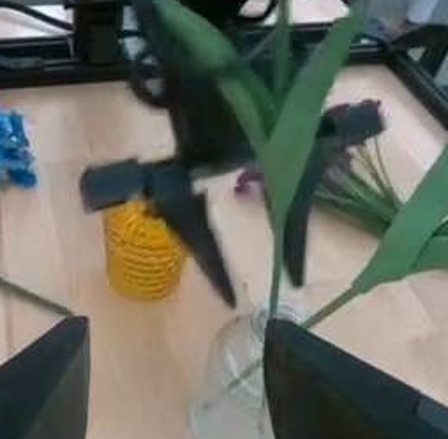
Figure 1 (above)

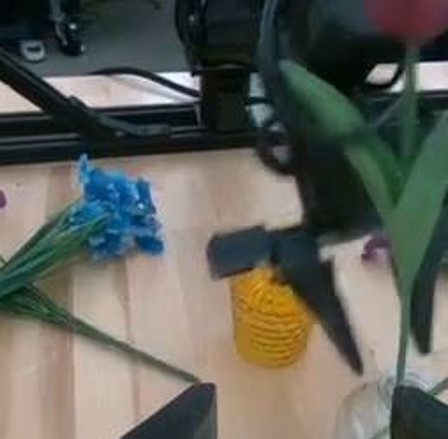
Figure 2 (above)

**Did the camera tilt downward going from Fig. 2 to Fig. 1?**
yes

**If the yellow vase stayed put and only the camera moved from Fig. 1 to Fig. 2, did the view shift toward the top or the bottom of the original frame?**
the top

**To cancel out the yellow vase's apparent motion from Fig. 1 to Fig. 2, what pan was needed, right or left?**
right

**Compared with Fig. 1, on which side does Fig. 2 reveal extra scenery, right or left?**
left

